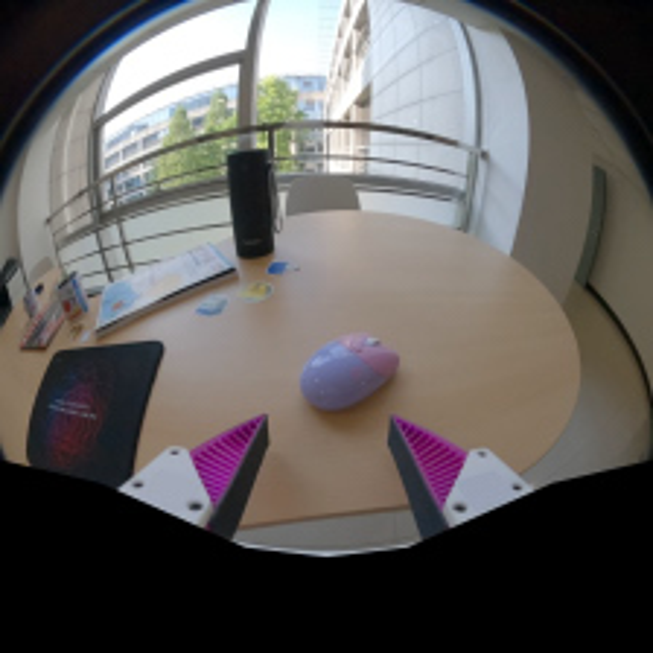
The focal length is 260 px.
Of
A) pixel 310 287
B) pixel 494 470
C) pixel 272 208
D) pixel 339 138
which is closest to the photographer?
pixel 494 470

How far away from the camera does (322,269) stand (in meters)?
0.428

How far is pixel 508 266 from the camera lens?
0.498 m

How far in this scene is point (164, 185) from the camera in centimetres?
131.1

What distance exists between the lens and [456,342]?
28.8 centimetres

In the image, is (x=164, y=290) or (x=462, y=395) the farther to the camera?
(x=164, y=290)

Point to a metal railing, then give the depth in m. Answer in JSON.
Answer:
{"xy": [380, 153], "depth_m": 1.306}

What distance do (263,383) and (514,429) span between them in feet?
0.850

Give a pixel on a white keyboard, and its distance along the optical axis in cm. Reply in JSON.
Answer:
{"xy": [161, 287], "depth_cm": 36.9}

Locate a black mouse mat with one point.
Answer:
(94, 403)

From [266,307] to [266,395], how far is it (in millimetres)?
144

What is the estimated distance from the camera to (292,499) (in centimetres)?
15.3

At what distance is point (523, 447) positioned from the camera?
0.167 metres

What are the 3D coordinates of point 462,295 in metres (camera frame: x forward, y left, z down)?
(0.374, -0.221, -0.049)

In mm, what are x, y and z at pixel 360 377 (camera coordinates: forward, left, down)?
(209, -28, 43)

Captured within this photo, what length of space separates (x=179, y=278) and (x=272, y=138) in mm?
1237

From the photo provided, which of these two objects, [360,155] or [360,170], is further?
[360,170]

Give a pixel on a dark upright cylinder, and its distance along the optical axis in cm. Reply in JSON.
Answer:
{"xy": [252, 202], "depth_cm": 40.4}

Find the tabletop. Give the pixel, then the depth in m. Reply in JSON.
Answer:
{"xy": [482, 351], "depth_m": 0.274}

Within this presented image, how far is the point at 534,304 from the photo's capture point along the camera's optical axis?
0.369 m

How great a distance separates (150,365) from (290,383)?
6.76 inches

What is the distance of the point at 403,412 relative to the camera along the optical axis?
0.215 m
